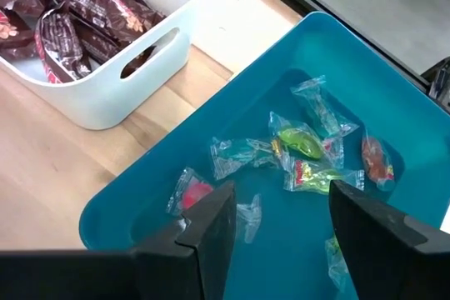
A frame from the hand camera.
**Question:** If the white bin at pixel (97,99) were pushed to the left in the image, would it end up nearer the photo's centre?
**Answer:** No

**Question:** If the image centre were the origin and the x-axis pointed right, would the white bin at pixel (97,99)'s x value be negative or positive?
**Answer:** Negative

